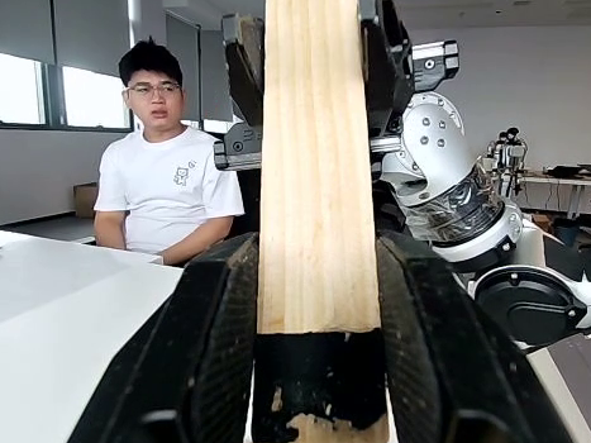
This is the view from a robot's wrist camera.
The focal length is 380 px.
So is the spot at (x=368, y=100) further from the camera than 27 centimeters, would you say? nope
